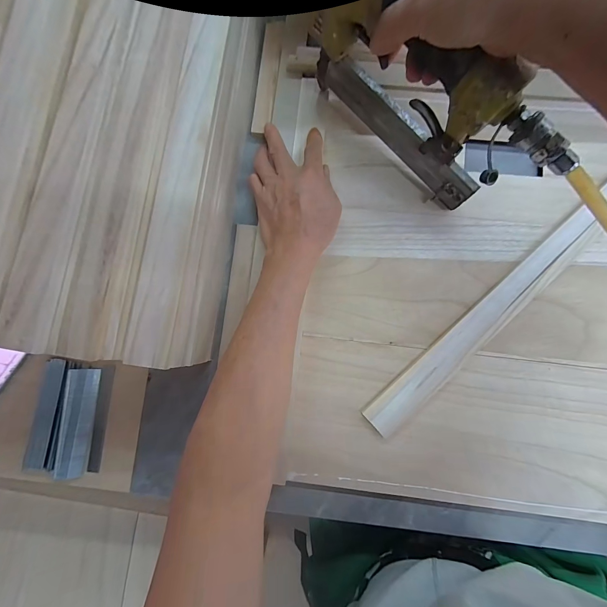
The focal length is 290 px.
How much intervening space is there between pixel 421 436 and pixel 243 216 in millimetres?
318

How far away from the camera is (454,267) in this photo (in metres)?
0.328

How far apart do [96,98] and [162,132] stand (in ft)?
0.166

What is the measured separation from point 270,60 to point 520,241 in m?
0.364

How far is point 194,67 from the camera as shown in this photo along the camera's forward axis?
0.262m

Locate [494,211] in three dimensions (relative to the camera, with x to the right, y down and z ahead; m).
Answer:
(0.219, -0.104, 0.334)

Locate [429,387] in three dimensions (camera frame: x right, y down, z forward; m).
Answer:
(0.133, 0.089, 0.308)

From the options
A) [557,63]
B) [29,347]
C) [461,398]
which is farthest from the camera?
[461,398]

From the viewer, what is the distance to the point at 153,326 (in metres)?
0.238

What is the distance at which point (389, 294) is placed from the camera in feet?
1.057

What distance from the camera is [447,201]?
1.037ft

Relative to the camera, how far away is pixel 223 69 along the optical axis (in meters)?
0.267

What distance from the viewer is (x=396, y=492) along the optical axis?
0.304 metres

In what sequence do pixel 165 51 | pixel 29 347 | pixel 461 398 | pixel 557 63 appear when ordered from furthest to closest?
1. pixel 461 398
2. pixel 165 51
3. pixel 29 347
4. pixel 557 63

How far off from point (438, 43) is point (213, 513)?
1.122 ft

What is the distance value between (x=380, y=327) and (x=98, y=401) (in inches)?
12.94

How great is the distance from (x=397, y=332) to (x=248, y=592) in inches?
9.62

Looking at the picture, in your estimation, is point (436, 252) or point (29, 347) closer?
point (29, 347)

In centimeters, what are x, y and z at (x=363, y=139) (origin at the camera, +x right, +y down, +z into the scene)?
(7.1, -19.4, 34.4)

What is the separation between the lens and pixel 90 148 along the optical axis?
22.7cm

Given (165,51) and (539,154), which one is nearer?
(539,154)

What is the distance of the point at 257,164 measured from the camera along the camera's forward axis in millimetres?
320

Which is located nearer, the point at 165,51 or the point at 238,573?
the point at 238,573
